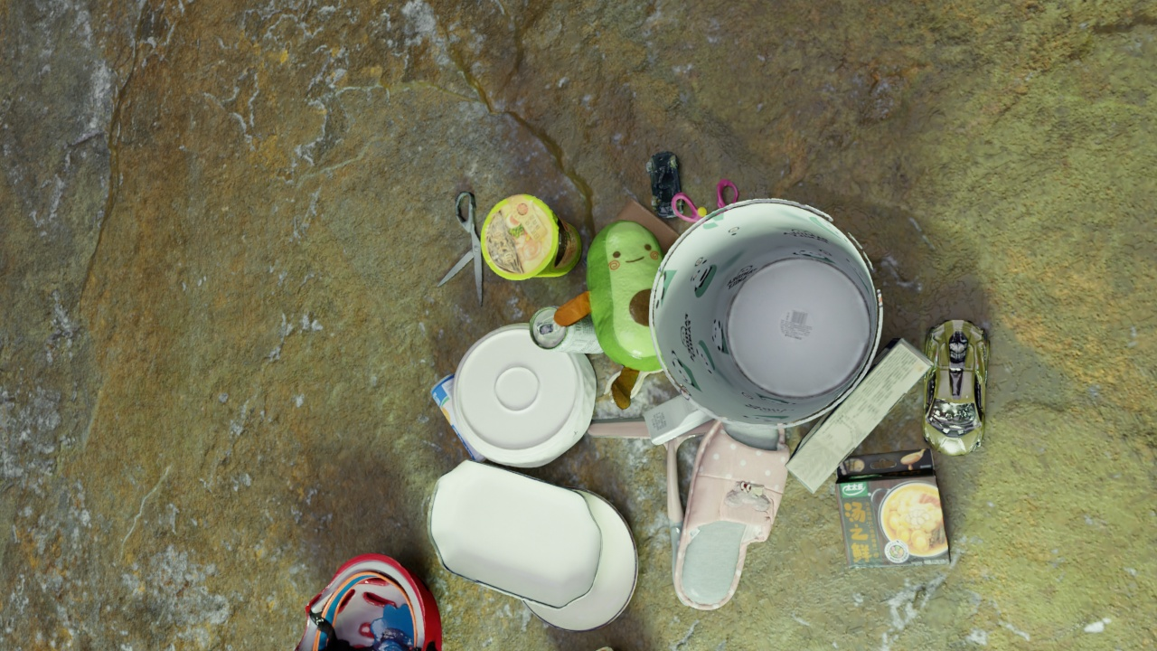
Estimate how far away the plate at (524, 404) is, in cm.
114.2
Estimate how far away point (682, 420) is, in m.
1.06
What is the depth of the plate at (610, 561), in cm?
112.9
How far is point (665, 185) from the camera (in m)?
1.09
